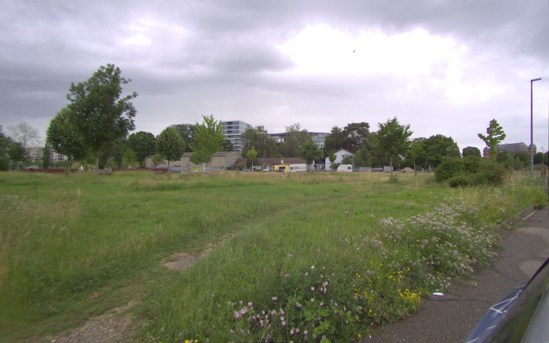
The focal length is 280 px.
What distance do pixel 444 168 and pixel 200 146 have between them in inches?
955

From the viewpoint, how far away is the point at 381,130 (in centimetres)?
2357

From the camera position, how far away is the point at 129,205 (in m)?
9.73

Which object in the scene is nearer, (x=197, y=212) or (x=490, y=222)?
(x=490, y=222)

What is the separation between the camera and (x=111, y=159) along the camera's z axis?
75.4 metres

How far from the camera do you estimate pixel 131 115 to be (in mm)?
23896

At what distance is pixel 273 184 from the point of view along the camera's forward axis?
20.6 metres

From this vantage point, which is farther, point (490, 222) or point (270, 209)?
point (270, 209)

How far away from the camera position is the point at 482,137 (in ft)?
83.1

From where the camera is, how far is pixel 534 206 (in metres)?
9.89

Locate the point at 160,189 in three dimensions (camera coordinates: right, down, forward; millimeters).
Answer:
(-6537, 1193, 16773)

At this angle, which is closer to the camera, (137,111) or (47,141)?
(137,111)

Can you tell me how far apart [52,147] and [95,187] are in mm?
18870

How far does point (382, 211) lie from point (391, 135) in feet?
54.9

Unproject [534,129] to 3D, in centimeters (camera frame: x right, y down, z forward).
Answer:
(2051, -286, 2206)

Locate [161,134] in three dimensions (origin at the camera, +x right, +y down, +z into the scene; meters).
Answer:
(-17.14, -5.12, 44.66)

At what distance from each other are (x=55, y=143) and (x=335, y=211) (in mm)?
34560

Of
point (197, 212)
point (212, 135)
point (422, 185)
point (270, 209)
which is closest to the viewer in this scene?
point (197, 212)

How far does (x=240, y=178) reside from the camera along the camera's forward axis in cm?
2264

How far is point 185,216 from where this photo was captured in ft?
25.0

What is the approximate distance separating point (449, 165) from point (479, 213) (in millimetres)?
17535

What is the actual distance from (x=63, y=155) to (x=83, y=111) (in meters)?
15.0

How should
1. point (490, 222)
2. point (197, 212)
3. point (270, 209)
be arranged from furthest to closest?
point (270, 209) → point (197, 212) → point (490, 222)
